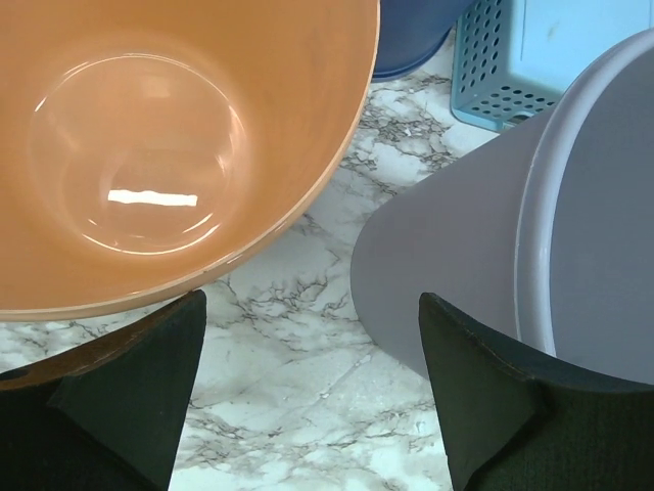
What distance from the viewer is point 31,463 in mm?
64

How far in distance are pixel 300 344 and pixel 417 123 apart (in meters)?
0.267

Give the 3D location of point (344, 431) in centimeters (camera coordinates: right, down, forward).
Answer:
(1.4, 18.1, 40.0)

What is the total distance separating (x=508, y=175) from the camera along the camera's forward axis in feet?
0.592

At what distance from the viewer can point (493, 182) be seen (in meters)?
0.191

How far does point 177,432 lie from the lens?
0.120 metres

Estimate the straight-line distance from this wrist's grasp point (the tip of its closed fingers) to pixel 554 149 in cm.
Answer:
10.8

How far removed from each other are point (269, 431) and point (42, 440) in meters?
0.344

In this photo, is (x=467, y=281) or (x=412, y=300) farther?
(x=412, y=300)

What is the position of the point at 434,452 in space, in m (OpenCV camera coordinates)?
(0.112, 0.217, 0.427)

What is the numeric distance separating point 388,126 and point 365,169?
0.183 ft

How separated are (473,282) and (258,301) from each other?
237mm

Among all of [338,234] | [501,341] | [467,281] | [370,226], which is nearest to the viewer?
[501,341]

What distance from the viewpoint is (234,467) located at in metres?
0.367

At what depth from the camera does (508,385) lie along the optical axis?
0.075 metres

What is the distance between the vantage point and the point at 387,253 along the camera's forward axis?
30.1 cm

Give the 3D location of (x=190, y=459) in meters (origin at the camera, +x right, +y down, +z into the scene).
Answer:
(-0.126, 0.188, 0.357)

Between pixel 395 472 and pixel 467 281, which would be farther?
pixel 395 472

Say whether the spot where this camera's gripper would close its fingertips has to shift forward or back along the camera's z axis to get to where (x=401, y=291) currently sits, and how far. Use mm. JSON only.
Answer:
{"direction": "forward", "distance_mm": 125}

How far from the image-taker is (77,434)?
73 millimetres

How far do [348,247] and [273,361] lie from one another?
13.5 centimetres

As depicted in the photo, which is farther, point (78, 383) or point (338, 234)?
point (338, 234)

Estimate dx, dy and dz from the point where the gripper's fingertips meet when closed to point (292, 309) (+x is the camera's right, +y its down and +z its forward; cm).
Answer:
(-3.0, 3.8, 24.1)

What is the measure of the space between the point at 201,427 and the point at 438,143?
1.236ft

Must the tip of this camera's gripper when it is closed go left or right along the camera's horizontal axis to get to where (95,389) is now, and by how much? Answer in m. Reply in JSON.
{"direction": "left", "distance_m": 0.040}

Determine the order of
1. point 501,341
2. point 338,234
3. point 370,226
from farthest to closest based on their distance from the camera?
point 338,234, point 370,226, point 501,341

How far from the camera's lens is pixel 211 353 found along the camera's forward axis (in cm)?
36.6
